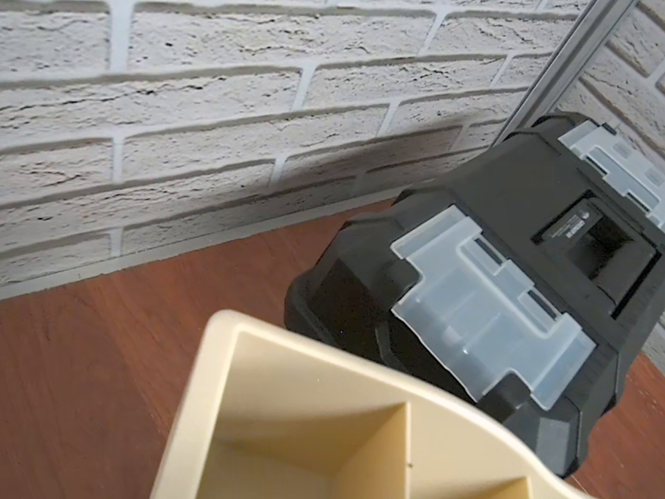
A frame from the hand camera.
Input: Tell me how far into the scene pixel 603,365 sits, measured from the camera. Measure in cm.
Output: 32.7cm
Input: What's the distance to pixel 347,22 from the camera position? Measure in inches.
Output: 18.2in
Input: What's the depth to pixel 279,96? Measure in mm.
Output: 473mm
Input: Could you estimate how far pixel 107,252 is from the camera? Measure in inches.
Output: 18.1in
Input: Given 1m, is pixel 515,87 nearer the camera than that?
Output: yes
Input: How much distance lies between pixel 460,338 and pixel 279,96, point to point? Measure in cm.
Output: 27.7cm
